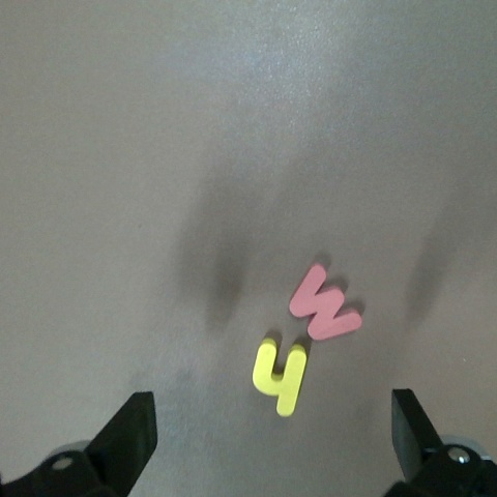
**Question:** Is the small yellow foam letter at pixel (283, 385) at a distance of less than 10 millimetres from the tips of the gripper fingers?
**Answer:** No

